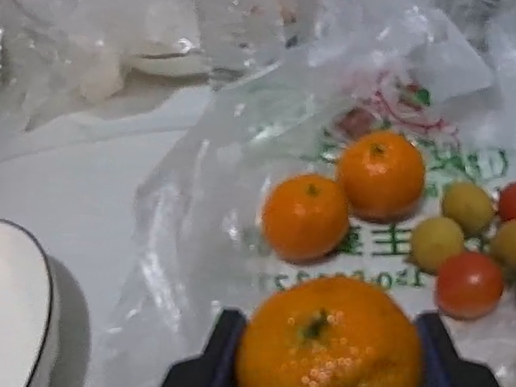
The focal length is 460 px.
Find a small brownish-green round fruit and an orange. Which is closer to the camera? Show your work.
Small brownish-green round fruit: pixel (437, 238), depth ≈ 19.5 cm
Orange: pixel (329, 360), depth ≈ 9.0 cm
Compare the depths: 9.0 < 19.5
Closer: orange
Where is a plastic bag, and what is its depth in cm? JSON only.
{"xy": [96, 1], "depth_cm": 26.7}
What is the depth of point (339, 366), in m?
0.09
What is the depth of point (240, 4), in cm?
28.0
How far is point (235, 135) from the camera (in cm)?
21.3
